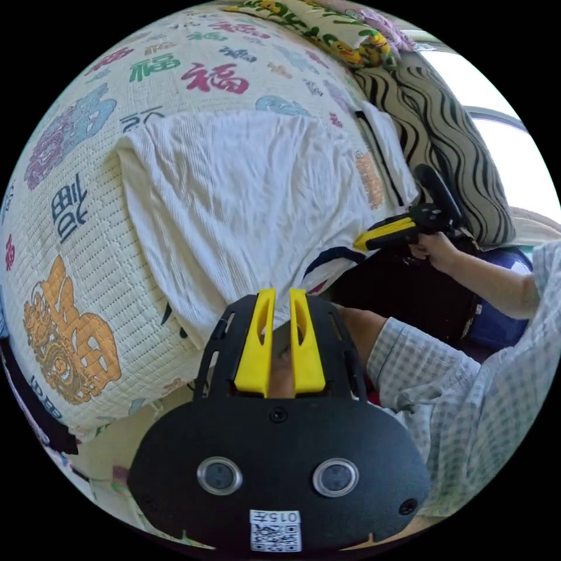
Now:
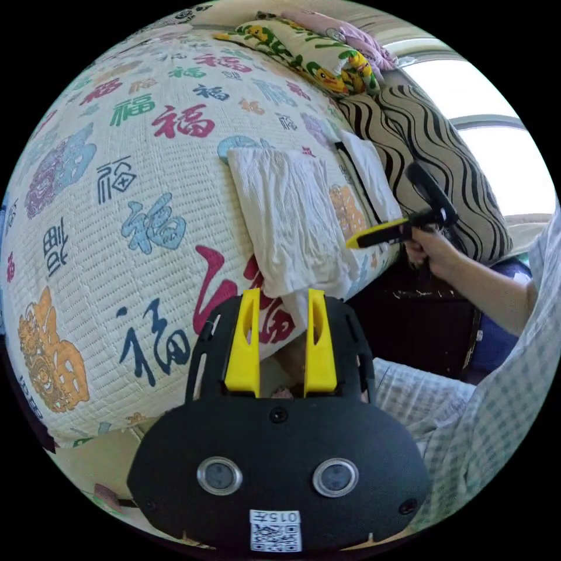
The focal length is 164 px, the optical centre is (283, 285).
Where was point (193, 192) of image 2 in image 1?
[238, 144]
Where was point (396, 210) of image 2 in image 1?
[411, 182]
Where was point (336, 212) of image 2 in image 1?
[361, 176]
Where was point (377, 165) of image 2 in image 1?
[394, 137]
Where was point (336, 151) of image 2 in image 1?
[356, 119]
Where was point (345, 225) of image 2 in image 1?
[367, 190]
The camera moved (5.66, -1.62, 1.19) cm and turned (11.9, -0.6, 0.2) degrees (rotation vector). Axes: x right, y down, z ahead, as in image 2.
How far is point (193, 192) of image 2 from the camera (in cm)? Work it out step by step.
Same point in image 1: (238, 144)
Lens distortion: too large to triangulate
Estimated depth ~ 15.7 cm
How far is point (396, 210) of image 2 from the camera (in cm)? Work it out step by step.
Same point in image 1: (411, 182)
Lens distortion: too large to triangulate
Estimated depth ~ 40.1 cm
